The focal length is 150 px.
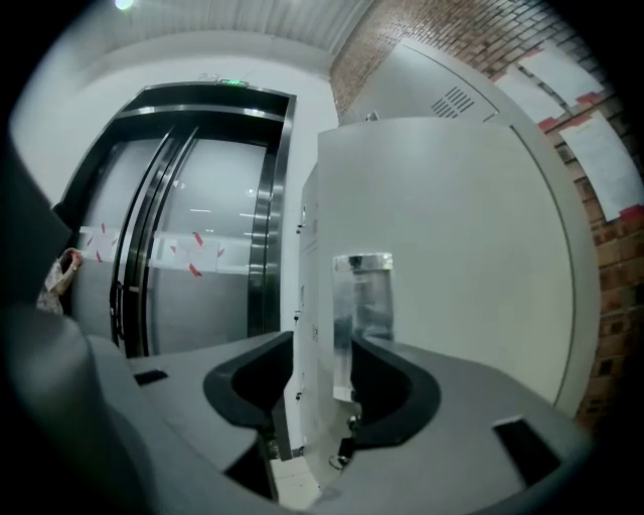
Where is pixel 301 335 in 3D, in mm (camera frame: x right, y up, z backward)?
(-105, -402, -702)

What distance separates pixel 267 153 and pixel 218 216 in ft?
2.424

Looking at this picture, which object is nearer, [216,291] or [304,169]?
[216,291]

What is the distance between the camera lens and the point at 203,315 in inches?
30.23

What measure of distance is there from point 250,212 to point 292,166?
46.7 centimetres

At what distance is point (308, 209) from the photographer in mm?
772

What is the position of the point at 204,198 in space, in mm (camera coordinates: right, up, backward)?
(-863, 416, -911)

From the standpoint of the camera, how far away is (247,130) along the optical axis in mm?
1101

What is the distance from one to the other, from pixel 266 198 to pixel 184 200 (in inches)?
24.51

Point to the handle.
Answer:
[362,297]

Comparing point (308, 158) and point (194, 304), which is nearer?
point (194, 304)

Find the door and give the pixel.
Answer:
(453, 252)

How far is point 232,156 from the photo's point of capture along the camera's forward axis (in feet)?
3.504

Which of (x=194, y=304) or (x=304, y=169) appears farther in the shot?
(x=304, y=169)

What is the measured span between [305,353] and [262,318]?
1.330 feet

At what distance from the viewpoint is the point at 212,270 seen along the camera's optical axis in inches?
33.50

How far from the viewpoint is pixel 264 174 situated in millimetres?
1126

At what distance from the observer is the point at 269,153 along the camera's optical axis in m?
1.187

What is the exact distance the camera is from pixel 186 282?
2.508 feet
